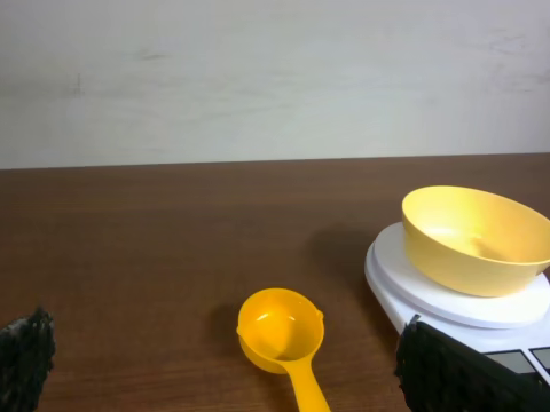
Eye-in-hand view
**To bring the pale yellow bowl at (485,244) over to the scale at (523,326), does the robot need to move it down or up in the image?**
down

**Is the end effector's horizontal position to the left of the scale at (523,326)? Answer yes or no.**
yes

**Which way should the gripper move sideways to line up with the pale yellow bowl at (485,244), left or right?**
right

